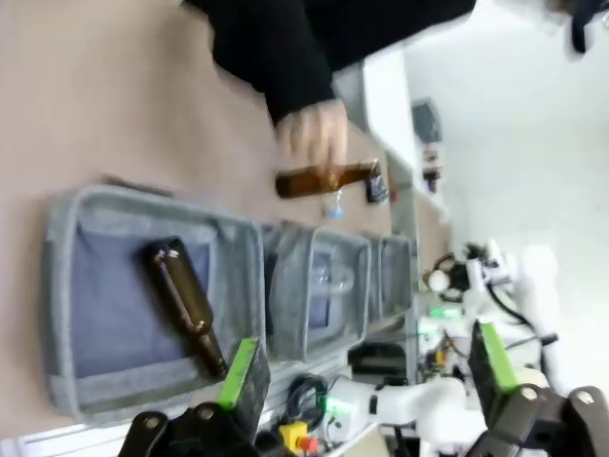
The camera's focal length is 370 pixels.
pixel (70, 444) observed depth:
40 cm
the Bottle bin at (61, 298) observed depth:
26 cm
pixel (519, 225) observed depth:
314 cm
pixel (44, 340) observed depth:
28 cm
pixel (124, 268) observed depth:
40 cm
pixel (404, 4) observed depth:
63 cm
